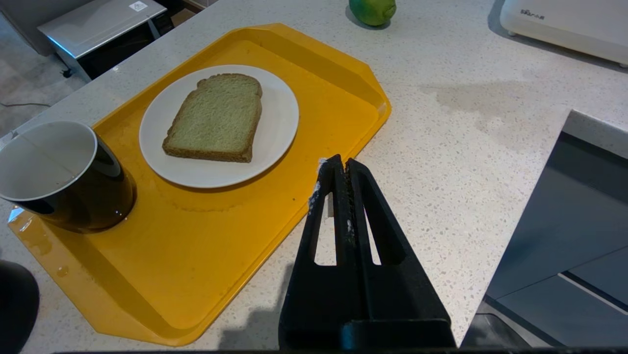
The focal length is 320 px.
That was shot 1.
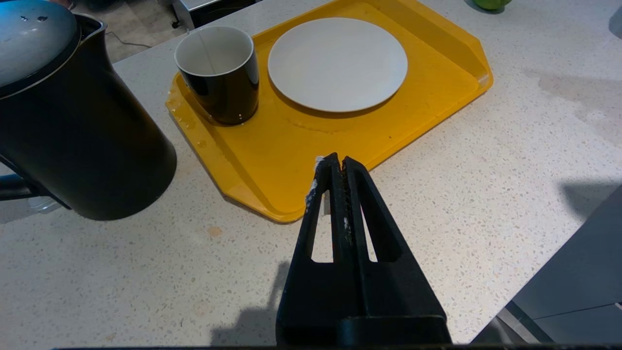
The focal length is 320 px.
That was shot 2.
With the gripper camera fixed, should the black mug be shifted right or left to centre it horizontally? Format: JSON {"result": "right"}
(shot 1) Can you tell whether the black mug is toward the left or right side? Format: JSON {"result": "left"}
